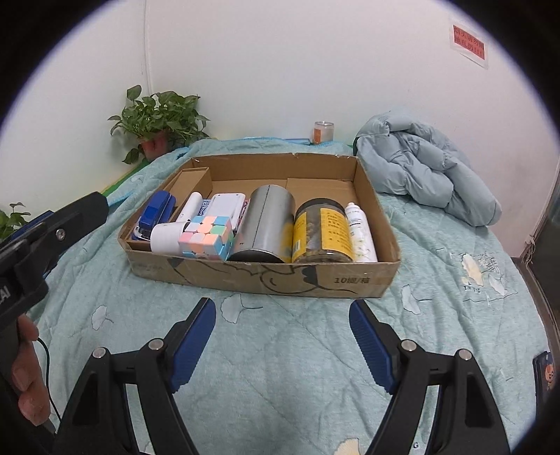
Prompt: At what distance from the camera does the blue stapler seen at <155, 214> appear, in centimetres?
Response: Around 31.2 centimetres.

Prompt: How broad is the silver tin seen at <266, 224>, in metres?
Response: That'd be about 0.074 metres.

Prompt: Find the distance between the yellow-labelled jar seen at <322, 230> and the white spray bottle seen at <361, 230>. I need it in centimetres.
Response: Best guess: 9.1 centimetres.

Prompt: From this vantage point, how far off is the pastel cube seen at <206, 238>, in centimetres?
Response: It's roughly 25.4 centimetres from the lens.

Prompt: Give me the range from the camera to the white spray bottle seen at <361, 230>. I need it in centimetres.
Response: I'd estimate 32.0 centimetres.

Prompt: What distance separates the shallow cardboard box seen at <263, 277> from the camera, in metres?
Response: Roughly 0.271 metres from the viewpoint.

